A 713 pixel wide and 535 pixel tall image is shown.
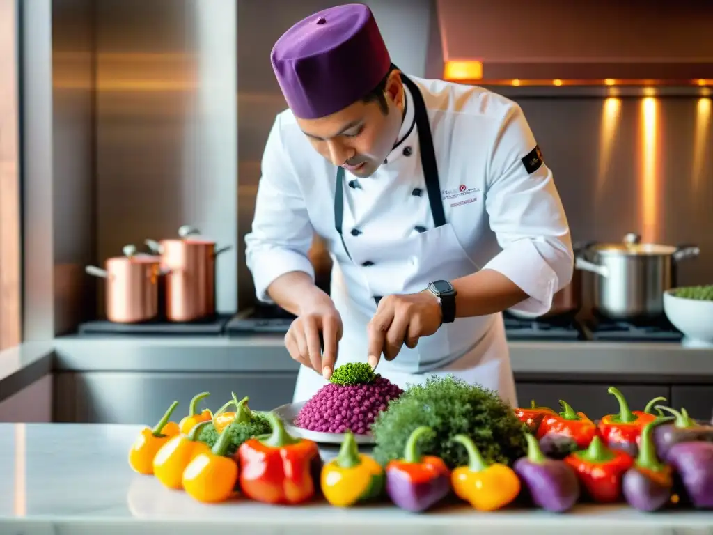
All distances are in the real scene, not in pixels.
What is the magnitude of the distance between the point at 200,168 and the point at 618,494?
236cm

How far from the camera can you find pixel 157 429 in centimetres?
125

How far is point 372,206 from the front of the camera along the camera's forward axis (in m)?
1.91

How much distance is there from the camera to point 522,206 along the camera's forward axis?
5.78 feet

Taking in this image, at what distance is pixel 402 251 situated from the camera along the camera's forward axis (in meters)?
1.96

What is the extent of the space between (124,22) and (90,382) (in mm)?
1372

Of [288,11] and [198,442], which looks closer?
[198,442]

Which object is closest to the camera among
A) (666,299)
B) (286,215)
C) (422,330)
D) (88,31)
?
(422,330)

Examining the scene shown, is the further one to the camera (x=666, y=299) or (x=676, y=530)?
(x=666, y=299)

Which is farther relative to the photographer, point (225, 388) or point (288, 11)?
point (288, 11)

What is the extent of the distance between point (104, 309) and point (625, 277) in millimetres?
1892

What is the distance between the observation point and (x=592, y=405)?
8.34ft

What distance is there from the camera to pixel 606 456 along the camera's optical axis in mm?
1075

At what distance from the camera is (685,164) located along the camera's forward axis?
311 cm

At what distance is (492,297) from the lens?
1666 mm

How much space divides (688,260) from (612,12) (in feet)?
3.34

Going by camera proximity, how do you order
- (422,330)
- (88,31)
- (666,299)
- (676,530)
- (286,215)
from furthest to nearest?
1. (88,31)
2. (666,299)
3. (286,215)
4. (422,330)
5. (676,530)

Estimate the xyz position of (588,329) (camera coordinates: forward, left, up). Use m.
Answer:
(2.78, -0.78, -0.21)

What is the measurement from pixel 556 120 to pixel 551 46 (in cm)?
53

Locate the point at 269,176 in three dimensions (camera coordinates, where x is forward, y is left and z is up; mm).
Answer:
(1980, 209, 217)

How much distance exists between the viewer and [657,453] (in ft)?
3.60

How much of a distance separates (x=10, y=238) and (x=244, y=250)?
2.70 feet

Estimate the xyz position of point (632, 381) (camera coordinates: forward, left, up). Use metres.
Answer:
(2.53, -0.84, -0.35)
